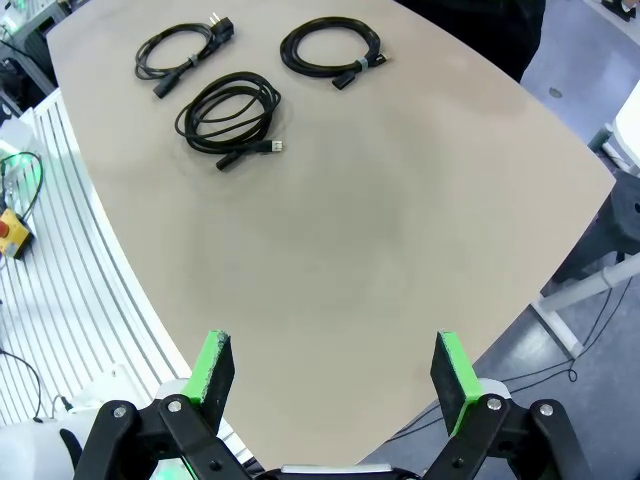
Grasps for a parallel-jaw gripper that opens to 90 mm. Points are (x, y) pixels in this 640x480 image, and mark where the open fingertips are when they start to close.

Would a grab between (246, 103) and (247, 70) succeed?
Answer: Yes

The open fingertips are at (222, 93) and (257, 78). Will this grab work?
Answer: No

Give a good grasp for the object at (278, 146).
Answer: [[239, 102], [274, 77]]

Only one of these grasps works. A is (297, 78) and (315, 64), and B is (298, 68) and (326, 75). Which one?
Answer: A

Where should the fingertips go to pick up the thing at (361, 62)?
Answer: [[274, 54], [302, 51]]

